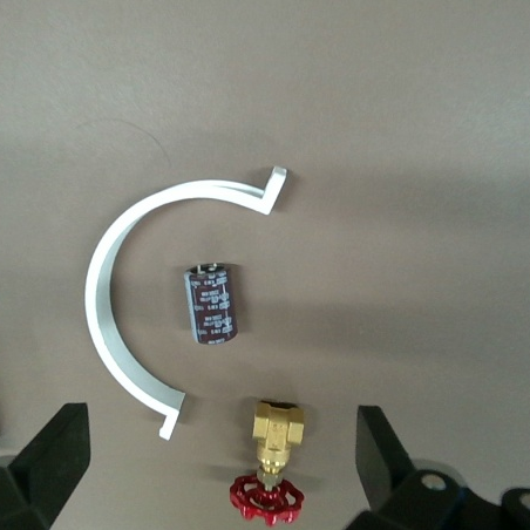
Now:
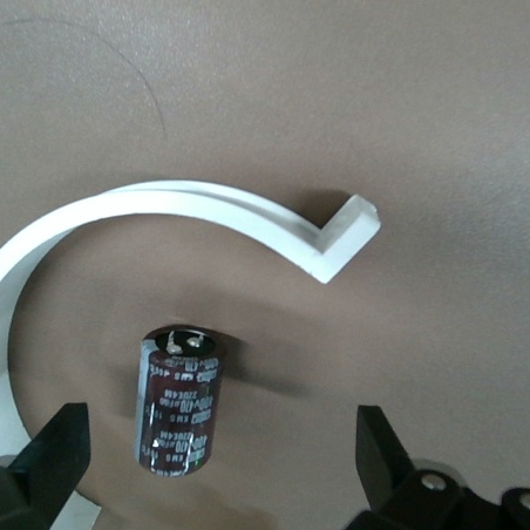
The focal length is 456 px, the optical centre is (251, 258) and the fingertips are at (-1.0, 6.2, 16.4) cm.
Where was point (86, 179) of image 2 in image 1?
[134, 196]
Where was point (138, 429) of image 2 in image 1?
[193, 321]
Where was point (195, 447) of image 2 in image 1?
[226, 324]
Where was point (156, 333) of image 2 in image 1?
[190, 268]
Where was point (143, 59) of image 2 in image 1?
[149, 126]
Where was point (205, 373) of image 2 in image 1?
[220, 278]
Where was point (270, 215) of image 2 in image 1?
[234, 187]
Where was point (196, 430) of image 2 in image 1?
[224, 313]
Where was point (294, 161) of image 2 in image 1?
[241, 157]
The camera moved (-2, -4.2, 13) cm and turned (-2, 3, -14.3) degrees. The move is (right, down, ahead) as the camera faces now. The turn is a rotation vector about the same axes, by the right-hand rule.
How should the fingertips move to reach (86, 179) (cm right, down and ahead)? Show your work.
Match in image 1: (134, 196)
Lens distortion: small
Corrected for the turn = (134, 196) rotated by (2, -3, 14.3) degrees = (129, 148)
Parallax in x = 129 − 86 = 43 px
Pixels from centre = 129 − 251 = -122 px
Depth = (focal length × move right − pixels from centre × move ahead) ÷ parallax = (456 × (-2) − (-122) × 13) ÷ 43 = (-912 − (-1586)) ÷ 43 = 674 ÷ 43 = 15.7 cm
Right of the camera = (x − centre x) × depth ÷ focal length = (86 − 251) × 15.7 ÷ 456 = -5.7 cm
Down from the camera = (y − centre y) × depth ÷ focal length = (179 − 258) × 15.7 ÷ 456 = -2.7 cm
From the fingertips = (right, down, depth) − fingertips = (-5.7, -2.7, 15.7) − (-1.0, 6.2, 16.4) = (-4.7, -8.9, -0.7) cm
Would the fingertips close on that exact spot? no
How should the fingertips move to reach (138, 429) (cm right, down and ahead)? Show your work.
Match in image 1: (193, 321)
Lens distortion: small
Corrected for the turn = (193, 321) rotated by (2, -3, 14.3) degrees = (157, 286)
Parallax in y = 286 − 429 = -143 px
Pixels from centre = 286 − 258 = 28 px
Depth = (focal length × move down − pixels from centre × move ahead) ÷ parallax = (456 × (-4.2) − 28 × 13) ÷ (-143) = (-1915.2 − 364) ÷ (-143) = -2279.2 ÷ (-143) = 15.9 cm
Right of the camera = (x − centre x) × depth ÷ focal length = (138 − 251) × 15.9 ÷ 456 = -3.9 cm
Down from the camera = (y − centre y) × depth ÷ focal length = (429 − 258) × 15.9 ÷ 456 = 6.0 cm
From the fingertips = (right, down, depth) − fingertips = (-3.9, 6.0, 15.9) − (-1.0, 6.2, 16.4) = (-2.9, -0.2, -0.5) cm
Would the fingertips close on that exact spot? maybe
